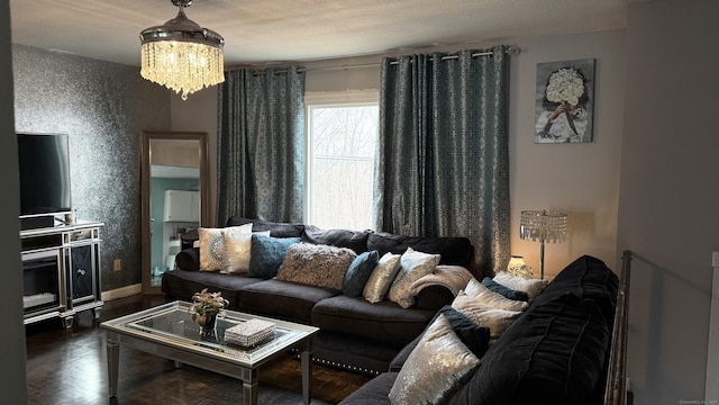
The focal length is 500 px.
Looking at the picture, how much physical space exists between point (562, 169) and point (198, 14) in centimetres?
292

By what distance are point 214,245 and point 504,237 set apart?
2.61 meters

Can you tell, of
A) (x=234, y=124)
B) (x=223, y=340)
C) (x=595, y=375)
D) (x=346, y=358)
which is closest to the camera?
(x=595, y=375)

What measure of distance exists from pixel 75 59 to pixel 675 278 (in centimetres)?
536

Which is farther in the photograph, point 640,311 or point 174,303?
point 174,303

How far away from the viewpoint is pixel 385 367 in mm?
3381

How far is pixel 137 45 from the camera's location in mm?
4434

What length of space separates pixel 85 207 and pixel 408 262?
134 inches

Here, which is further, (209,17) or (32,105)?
(32,105)

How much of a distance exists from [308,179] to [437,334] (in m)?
3.21

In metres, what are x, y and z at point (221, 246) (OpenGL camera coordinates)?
(-1.28, -0.41, -4.64)

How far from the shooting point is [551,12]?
330 centimetres

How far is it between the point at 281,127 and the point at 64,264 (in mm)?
2349

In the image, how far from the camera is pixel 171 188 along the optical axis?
222 inches

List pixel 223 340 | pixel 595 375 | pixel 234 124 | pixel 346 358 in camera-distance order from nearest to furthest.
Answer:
pixel 595 375
pixel 223 340
pixel 346 358
pixel 234 124

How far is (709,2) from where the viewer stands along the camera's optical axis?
9.29ft

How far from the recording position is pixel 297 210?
5.10 meters

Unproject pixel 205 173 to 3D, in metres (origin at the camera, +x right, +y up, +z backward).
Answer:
(-1.74, 0.32, -5.63)

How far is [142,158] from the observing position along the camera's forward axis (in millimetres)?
5551

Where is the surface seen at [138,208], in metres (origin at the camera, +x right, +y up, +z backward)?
(-2.49, -0.07, -5.62)

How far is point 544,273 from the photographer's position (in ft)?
13.1

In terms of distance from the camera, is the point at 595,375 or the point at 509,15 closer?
the point at 595,375

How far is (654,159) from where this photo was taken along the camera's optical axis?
9.84 feet
